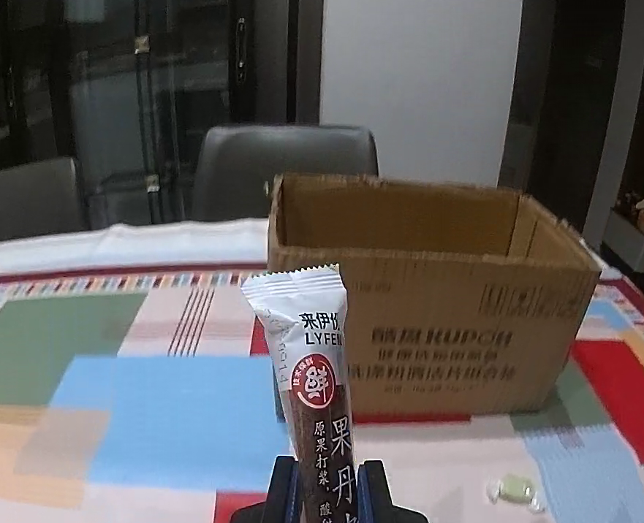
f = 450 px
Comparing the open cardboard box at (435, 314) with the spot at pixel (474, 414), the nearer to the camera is the open cardboard box at (435, 314).
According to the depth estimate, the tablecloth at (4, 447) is 0.288 meters from the camera.
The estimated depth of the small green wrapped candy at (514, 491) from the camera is 0.265 meters.
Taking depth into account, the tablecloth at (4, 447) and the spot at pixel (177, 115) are 1.333 meters apart.
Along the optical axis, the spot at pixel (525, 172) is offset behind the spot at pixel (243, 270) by 2.869 meters.
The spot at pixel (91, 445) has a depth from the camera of 0.301 meters.
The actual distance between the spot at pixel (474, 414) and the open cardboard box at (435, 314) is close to 0.117 meters.
